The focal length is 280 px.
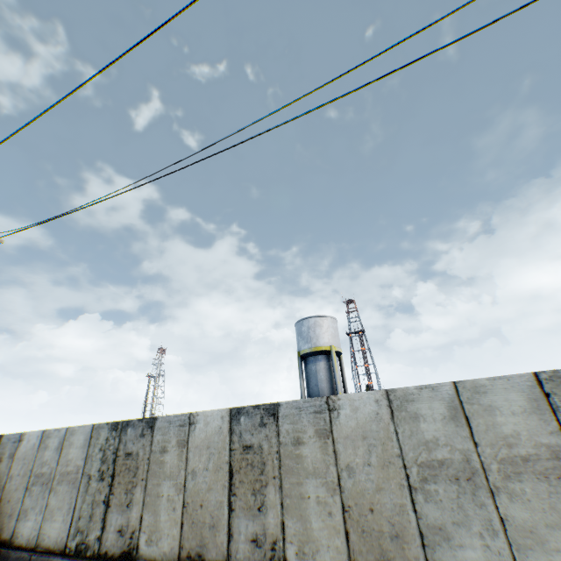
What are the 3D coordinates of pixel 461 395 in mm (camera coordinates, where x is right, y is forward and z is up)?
(3259, 5051, -2076)

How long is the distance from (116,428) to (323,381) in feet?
59.8

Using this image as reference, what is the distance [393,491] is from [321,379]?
19.6 m

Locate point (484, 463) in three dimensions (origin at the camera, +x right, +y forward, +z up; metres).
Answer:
(3.31, 4.56, -2.97)

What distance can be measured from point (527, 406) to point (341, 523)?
377 centimetres

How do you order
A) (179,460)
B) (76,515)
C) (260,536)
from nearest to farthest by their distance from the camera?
(260,536) → (179,460) → (76,515)

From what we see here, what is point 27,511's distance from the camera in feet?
26.9

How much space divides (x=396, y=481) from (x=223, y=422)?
387cm

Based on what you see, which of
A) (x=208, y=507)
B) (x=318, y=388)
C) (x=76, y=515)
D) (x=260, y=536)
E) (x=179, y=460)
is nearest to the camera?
(x=260, y=536)

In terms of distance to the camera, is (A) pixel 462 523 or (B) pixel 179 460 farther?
(B) pixel 179 460

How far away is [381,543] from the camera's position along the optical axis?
15.3 feet

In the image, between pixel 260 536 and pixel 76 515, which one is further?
pixel 76 515

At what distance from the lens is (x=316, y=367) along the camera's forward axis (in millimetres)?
24375

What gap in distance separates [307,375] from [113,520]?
757 inches

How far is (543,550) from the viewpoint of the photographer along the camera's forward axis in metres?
3.94

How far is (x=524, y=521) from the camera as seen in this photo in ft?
13.5

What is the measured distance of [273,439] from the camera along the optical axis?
6109mm

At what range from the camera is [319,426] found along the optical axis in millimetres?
5832

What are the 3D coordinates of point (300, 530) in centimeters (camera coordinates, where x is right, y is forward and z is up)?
(37, 523, -466)

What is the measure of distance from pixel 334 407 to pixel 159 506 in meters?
4.82

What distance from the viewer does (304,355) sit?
25297 millimetres

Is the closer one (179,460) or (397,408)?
(397,408)

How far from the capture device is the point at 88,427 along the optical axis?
337 inches
